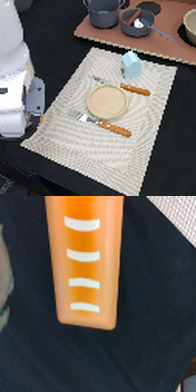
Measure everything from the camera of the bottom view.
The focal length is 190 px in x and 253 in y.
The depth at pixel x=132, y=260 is 131 millimetres.
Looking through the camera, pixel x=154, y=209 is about 117 millimetres away.
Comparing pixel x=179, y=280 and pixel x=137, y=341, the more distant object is pixel x=137, y=341.
